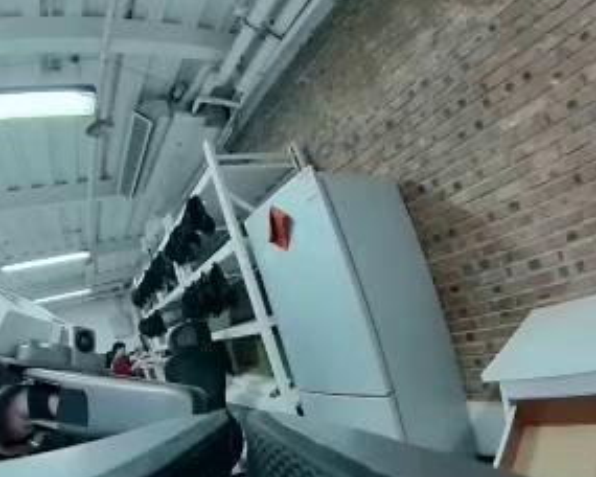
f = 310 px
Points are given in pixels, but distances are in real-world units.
How far are the spot at (x=197, y=137) and the spot at (x=398, y=417) from each other? Answer in a sentence.
From the spot at (x=197, y=137) to the spot at (x=398, y=417) it is 2.47 meters.
Quick check: how far is the spot at (x=360, y=214) from the spot at (x=390, y=287)? Answer in a sentence.
Taking depth into account, the spot at (x=360, y=214) and the spot at (x=390, y=287) are 0.32 meters apart.
The spot at (x=492, y=139) from the spot at (x=448, y=93), distance? Answer in a sentence.
The real-world distance between the spot at (x=492, y=139) and the spot at (x=448, y=93) is approximately 0.30 meters.
How far does the camera sit from the spot at (x=197, y=137)? Tell me briefly.
The depth of the spot at (x=197, y=137) is 2.56 meters.
How far does the camera sit from the spot at (x=390, y=287)? Answer in a sentence.
The camera is separated from the spot at (x=390, y=287) by 1.28 meters.
Report the depth value at the spot at (x=448, y=93). Answer in a sentence.
Relative to the camera, the spot at (x=448, y=93) sits at a depth of 1.39 meters.
Which is further into the scene, the spot at (x=76, y=247) or the spot at (x=398, y=417)? Answer in a sentence.
Between the spot at (x=398, y=417) and the spot at (x=76, y=247), the one that lies farther from the camera is the spot at (x=76, y=247).
